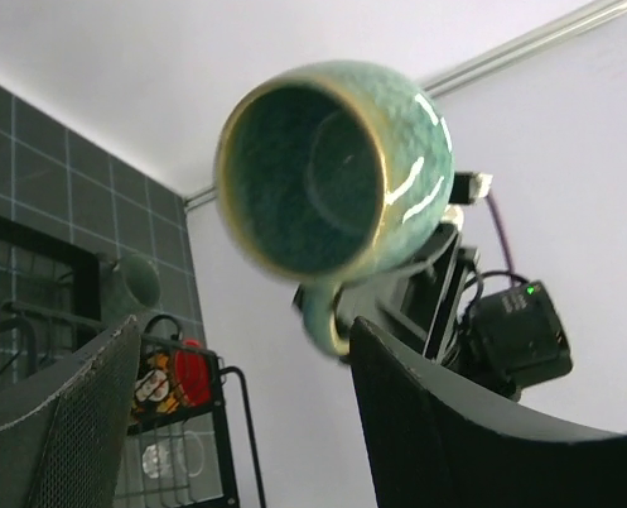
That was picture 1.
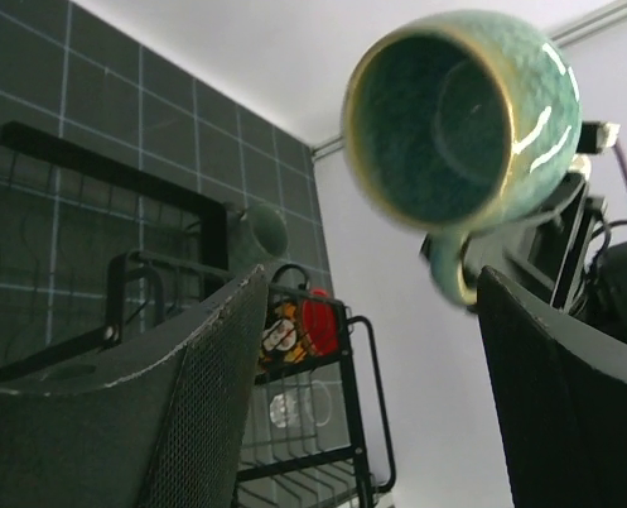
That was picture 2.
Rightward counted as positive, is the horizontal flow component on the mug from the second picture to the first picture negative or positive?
Negative
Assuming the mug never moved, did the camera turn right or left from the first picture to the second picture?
Left
